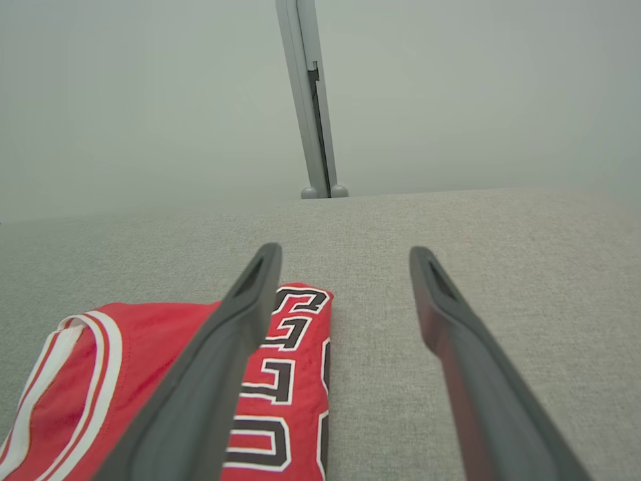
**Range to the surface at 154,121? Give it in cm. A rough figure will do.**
Its depth is about 72 cm.

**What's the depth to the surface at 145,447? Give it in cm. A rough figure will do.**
Its depth is about 5 cm.

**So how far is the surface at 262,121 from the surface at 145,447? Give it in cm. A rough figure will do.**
They're about 69 cm apart.

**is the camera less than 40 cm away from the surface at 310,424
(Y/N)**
Y

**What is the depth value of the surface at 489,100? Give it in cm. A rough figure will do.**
The camera is 58 cm from the surface at 489,100.

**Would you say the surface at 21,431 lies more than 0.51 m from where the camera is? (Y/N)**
N

